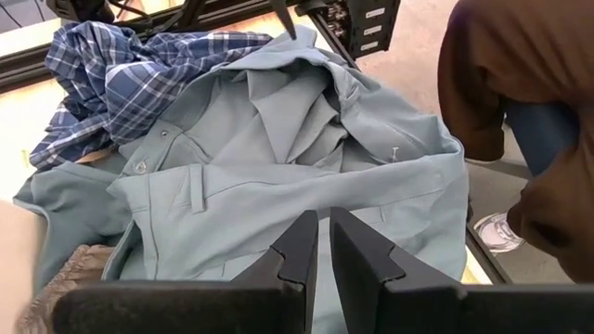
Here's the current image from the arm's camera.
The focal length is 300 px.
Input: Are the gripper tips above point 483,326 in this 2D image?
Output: yes
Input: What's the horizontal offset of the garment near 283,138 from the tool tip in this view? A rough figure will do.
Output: 3 centimetres left
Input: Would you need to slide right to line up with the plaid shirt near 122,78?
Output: no
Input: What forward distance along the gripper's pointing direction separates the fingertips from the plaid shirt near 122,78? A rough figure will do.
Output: 21 centimetres
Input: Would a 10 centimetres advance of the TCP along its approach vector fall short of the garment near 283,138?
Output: yes
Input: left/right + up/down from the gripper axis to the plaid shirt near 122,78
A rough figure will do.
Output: 18 centimetres left, 4 centimetres up
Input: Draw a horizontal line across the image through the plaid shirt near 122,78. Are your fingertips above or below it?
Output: below
